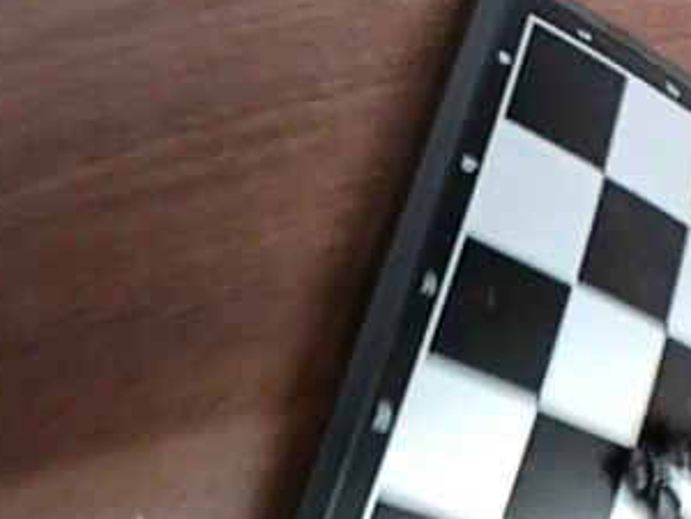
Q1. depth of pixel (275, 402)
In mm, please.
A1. 176 millimetres

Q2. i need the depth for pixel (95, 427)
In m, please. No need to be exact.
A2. 0.16 metres

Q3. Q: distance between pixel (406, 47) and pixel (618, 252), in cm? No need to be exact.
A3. 7 centimetres

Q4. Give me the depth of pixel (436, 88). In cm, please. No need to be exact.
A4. 20 centimetres

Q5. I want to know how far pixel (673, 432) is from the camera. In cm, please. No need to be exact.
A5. 19 centimetres

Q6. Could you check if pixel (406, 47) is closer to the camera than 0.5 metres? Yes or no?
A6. yes

